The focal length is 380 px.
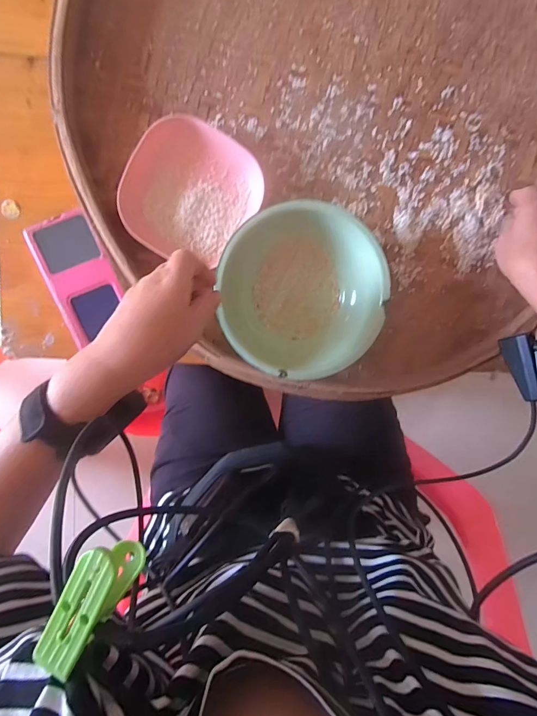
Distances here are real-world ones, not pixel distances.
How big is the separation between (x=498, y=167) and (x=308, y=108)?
0.246 metres

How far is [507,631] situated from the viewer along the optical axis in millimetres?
519

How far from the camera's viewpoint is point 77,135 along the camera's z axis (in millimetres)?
423

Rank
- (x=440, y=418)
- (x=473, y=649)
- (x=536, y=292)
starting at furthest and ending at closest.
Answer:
1. (x=440, y=418)
2. (x=536, y=292)
3. (x=473, y=649)

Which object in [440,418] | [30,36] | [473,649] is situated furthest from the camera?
[440,418]

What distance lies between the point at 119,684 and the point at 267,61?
55.9 centimetres

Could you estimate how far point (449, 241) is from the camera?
47.8 centimetres

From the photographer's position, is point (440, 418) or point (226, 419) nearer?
point (226, 419)

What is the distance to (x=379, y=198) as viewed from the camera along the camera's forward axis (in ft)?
1.522

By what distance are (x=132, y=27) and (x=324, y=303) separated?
36.9cm

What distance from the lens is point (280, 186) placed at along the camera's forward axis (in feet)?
1.489

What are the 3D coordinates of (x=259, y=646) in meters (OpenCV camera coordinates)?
(-0.006, 0.170, 0.218)

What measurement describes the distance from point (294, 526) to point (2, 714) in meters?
0.155

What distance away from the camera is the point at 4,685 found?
6.33 inches

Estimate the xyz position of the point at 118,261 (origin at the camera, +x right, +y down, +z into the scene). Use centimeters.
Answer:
(-16.6, -10.7, 41.5)

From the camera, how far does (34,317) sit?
0.452 metres

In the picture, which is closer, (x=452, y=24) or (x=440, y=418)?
(x=452, y=24)

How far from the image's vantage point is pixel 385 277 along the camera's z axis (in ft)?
1.368

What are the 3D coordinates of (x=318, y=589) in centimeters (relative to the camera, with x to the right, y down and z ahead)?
(3.9, 18.0, 28.9)

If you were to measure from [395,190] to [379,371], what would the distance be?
22.4 cm

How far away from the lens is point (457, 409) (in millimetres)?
1278

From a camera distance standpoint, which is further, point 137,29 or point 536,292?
point 137,29

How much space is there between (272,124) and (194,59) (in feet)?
0.358
